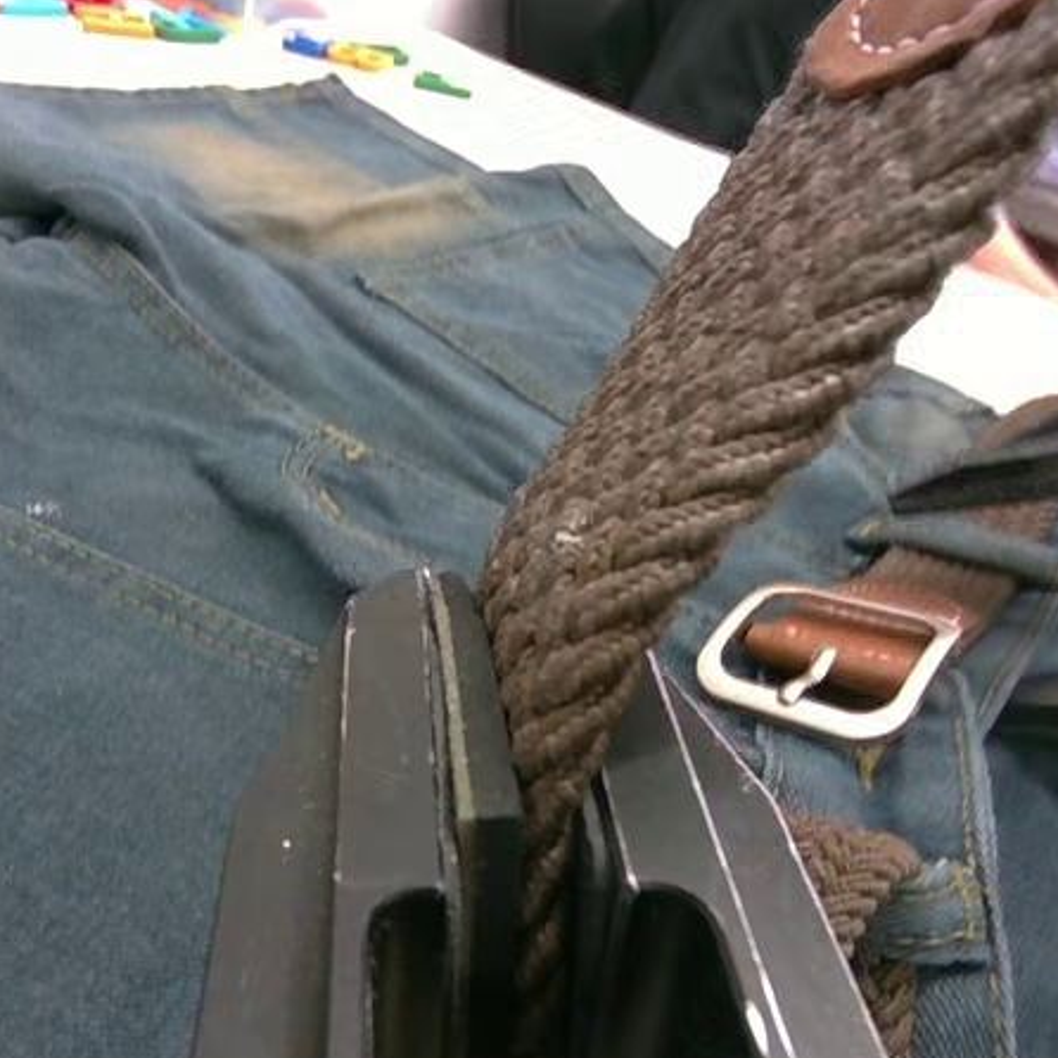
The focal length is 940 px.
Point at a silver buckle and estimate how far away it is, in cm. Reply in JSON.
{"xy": [781, 703], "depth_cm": 19.6}
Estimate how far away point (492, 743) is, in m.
0.064
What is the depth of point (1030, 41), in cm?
6.1
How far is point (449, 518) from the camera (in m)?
0.236
